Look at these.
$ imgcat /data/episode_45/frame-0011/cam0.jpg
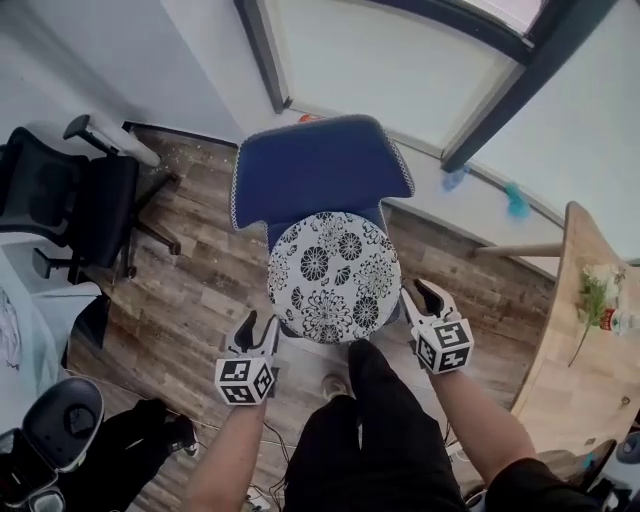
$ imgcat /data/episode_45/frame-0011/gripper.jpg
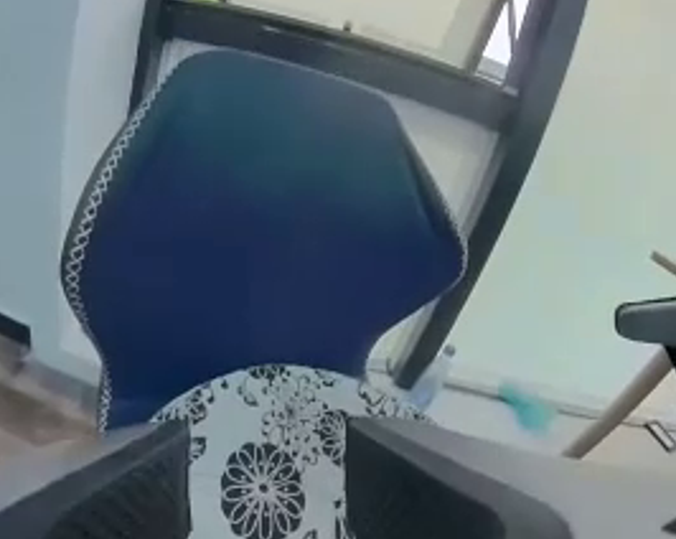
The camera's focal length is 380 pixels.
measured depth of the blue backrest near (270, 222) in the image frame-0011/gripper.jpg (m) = 0.37
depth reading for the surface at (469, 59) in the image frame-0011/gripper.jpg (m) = 1.01
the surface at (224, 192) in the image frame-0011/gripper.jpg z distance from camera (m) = 0.33
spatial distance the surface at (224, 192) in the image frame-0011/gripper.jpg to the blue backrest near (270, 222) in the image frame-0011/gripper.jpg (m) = 0.06
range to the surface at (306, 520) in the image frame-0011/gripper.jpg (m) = 0.33
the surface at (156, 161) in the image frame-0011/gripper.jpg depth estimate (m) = 0.28
